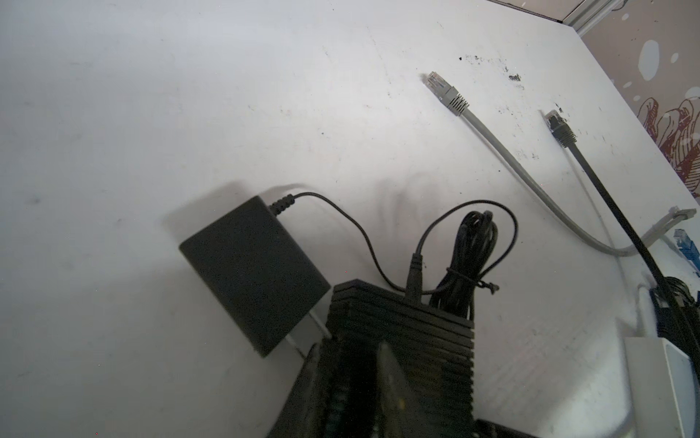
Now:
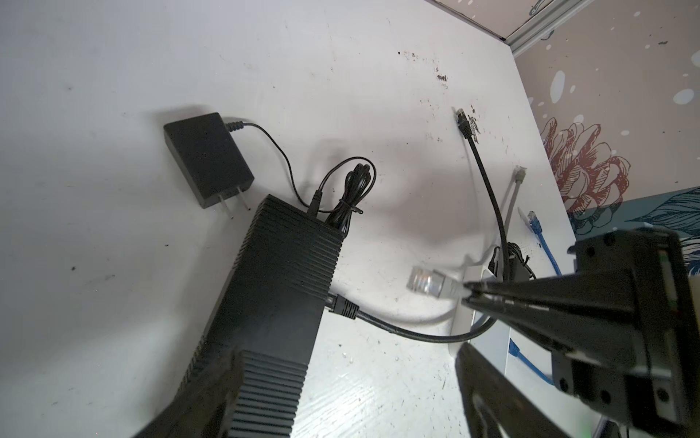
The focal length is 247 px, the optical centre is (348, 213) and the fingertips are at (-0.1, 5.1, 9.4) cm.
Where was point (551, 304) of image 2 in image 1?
out of view
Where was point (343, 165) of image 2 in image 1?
[447, 217]
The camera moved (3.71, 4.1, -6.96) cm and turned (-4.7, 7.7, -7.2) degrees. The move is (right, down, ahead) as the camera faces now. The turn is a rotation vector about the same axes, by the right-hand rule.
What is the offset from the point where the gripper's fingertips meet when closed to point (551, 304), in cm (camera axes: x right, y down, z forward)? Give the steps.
In image 1: out of view, so can't triangulate
Depth ≈ 14.6 cm
Right of the camera ≈ 12.1 cm
Down from the camera ≈ 5.1 cm
Offset = (right, down, depth) − fingertips = (12.1, 5.1, 14.6) − (-0.1, 5.1, 9.4) = (12.2, 0.0, 5.2) cm
Would closing now pinch that exact spot? no
